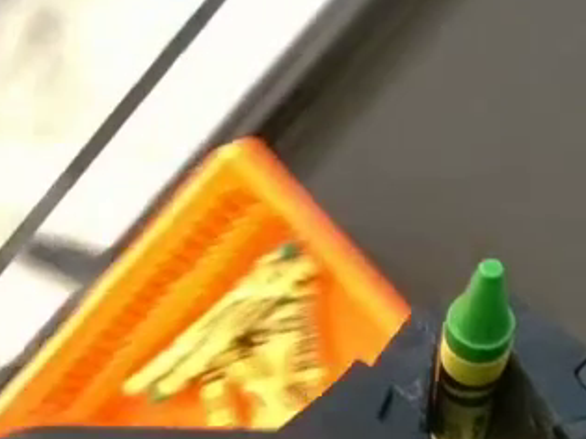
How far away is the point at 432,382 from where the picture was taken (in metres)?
0.079

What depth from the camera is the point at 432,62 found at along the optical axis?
0.246 meters

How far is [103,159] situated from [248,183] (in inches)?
60.72

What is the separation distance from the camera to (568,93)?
210 mm

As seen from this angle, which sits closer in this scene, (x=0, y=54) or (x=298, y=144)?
(x=298, y=144)

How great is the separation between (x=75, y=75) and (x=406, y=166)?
1.821 meters

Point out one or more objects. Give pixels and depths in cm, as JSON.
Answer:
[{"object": "green-tipped crayon", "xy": [475, 322], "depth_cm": 7.5}, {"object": "orange tray", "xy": [205, 332], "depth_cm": 25.0}]

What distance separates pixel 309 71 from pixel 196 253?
9.2 centimetres

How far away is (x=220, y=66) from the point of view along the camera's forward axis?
1.552 meters

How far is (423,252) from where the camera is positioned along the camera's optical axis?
22.4 centimetres

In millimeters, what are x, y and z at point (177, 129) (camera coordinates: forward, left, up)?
(1565, 280, 226)

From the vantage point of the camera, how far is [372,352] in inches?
8.70

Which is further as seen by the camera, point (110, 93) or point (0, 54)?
point (0, 54)

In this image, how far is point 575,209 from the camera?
19.7 cm

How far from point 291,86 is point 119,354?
5.07 inches

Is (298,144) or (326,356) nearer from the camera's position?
(326,356)

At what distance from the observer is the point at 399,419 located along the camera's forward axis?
65 millimetres

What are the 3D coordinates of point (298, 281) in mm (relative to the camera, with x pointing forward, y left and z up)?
(240, -3, -25)
